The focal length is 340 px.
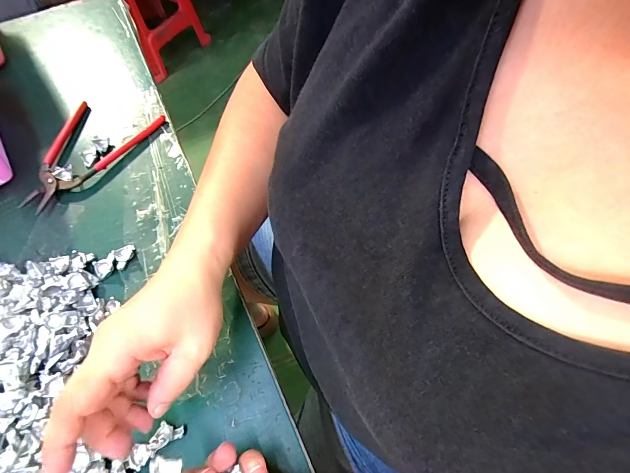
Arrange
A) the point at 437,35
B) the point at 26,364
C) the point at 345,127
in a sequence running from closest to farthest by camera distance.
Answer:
the point at 437,35, the point at 345,127, the point at 26,364

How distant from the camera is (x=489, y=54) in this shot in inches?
5.41

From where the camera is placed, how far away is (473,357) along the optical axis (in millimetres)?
141

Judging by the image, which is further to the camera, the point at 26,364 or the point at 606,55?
the point at 26,364

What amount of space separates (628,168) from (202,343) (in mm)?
219

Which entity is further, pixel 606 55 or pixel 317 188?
pixel 317 188

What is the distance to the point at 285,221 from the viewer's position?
8.44 inches

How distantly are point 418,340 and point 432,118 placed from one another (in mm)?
99

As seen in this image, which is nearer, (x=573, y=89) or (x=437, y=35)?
(x=573, y=89)

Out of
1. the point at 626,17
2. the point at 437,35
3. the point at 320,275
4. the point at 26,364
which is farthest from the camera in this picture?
the point at 26,364

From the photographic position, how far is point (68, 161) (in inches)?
14.32

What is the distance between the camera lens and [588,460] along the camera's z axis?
0.117 metres

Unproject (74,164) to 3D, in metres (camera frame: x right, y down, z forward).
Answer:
(-0.262, -0.078, 0.361)

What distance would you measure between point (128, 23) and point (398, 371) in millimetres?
570

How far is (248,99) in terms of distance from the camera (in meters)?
0.298

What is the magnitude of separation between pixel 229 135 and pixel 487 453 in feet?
0.879

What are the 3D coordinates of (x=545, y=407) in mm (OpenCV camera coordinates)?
(80, 59, 123)

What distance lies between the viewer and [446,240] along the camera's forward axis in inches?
5.97

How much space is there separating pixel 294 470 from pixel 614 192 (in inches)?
9.91

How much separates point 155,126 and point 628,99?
0.398m

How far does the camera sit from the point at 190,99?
4.637 feet

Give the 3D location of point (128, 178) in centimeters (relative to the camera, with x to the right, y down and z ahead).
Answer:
(-20.1, -6.3, 35.8)

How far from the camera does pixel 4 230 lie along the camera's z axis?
0.330m
